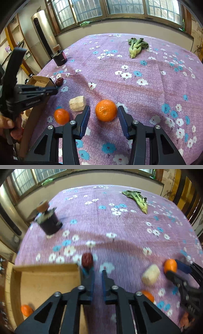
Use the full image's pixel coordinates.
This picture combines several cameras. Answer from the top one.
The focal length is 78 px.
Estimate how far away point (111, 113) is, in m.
0.114
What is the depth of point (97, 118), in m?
0.134
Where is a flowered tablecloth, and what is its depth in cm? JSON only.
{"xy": [145, 91], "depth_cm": 14.8}
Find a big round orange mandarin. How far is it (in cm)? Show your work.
Position in the image: (106, 110)
Endpoints: (106, 99), (106, 122)
Size in the image = 122 − 99 = 23 px
True size ≈ 3.7 cm
Distance from the camera = focal length × true size ÷ size in the image = 78 × 3.7 ÷ 23 = 12.5 cm
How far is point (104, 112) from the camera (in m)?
0.114
